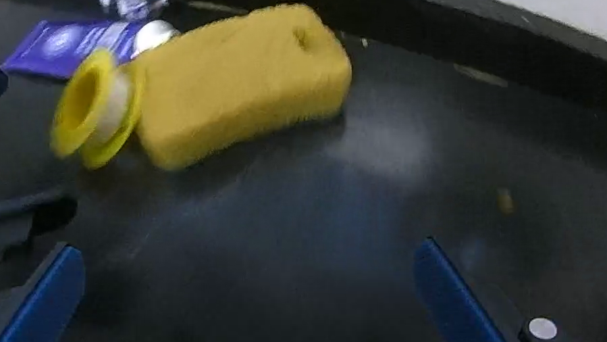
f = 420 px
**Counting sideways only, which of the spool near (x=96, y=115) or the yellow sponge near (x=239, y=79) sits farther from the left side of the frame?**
the yellow sponge

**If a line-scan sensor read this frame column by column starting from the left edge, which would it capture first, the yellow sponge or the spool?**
the spool

